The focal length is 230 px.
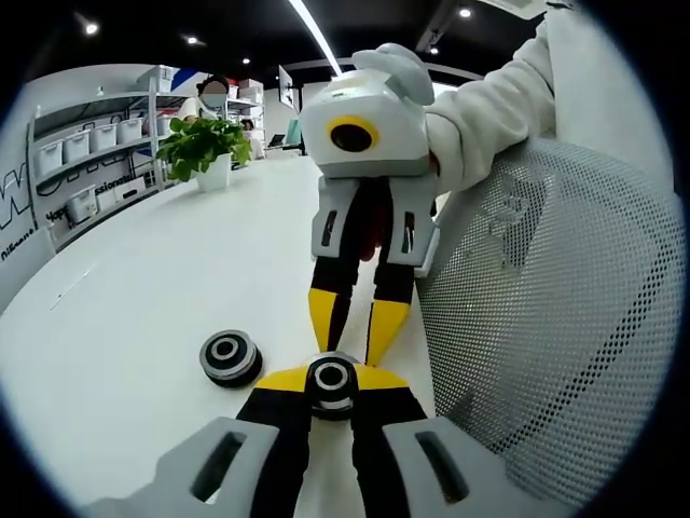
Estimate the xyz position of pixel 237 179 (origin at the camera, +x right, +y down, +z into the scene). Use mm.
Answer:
(-452, -366, 871)

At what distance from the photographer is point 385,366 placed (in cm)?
14.7

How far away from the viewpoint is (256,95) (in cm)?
307.4

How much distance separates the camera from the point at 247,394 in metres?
0.125

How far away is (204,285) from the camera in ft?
0.747

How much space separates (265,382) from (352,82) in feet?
0.527

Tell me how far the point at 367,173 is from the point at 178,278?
0.258 meters

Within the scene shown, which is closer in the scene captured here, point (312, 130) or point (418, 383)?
point (312, 130)

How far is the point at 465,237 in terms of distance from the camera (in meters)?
0.207

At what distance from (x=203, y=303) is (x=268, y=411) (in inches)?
7.03

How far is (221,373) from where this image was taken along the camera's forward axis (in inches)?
4.69

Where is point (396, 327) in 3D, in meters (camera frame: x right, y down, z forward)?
(0.032, 0.037, 0.129)

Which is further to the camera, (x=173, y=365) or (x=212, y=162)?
(x=212, y=162)

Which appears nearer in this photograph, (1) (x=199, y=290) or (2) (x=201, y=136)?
(1) (x=199, y=290)

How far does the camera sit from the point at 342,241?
15.7 centimetres

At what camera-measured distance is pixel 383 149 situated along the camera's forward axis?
119 mm

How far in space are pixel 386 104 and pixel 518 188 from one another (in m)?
0.154
